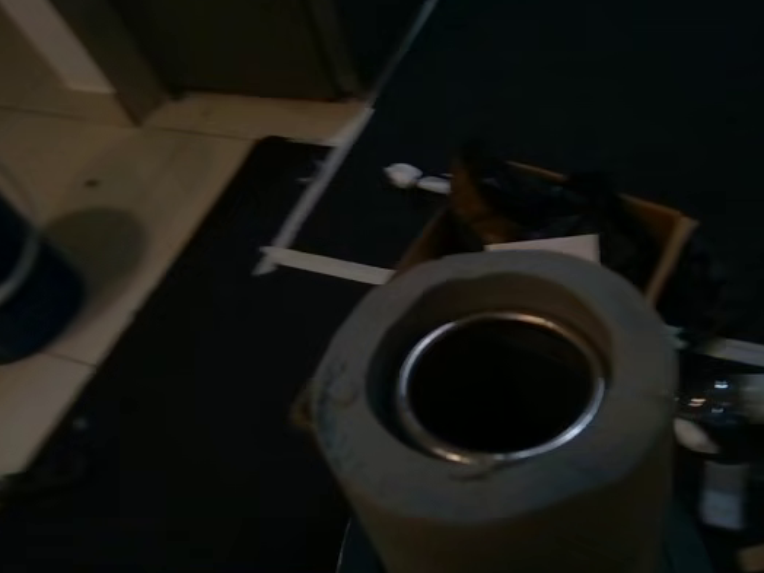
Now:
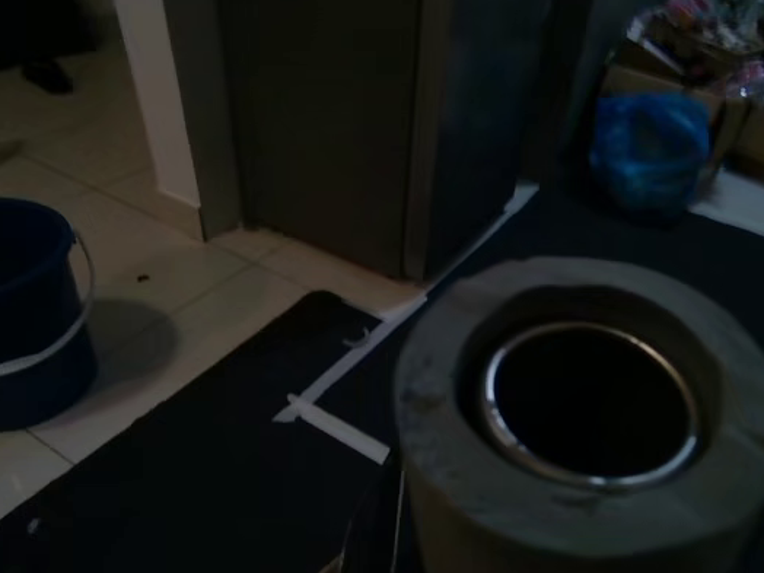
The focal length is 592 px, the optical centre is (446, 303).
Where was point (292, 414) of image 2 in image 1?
[271, 264]
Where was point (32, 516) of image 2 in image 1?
[74, 417]
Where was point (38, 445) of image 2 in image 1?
[58, 360]
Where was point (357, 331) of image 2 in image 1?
[310, 166]
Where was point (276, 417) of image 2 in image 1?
[256, 271]
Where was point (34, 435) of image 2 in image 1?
[50, 353]
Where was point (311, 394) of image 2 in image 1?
[282, 240]
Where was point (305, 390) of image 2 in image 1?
[274, 238]
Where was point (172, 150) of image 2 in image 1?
[55, 38]
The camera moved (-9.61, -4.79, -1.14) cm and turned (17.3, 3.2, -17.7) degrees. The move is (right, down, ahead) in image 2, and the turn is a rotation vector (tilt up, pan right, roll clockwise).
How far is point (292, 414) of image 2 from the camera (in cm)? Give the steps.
Match in image 1: (271, 264)
Lens distortion: small
Corrected for the turn = (271, 264) rotated by (-17.3, -3.2, 17.7) degrees = (225, 384)
Parallax in x = 225 - 292 = -67 px
Pixels from centre = 225 - 446 = -221 px
Depth = (focal length × move right - pixels from centre × move ahead) / parallax = (592 × (-9.61) - (-221) × (-1.14)) / (-67) = (-5689.12 - 251.94) / (-67) = -5941.06 / (-67) = 88.7 cm
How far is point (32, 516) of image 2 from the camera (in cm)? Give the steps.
Match in image 1: (74, 417)
Lens distortion: small
Corrected for the turn = (74, 417) rotated by (-17.3, -3.2, 17.7) degrees = (-55, 480)
Parallax in x = -55 - 32 = -87 px
Pixels from centre = -55 - 446 = -501 px
Depth = (focal length × move right - pixels from centre × move ahead) / parallax = (592 × (-9.61) - (-501) × (-1.14)) / (-87) = (-5689.12 - 571.14) / (-87) = -6260.26 / (-87) = 72.0 cm
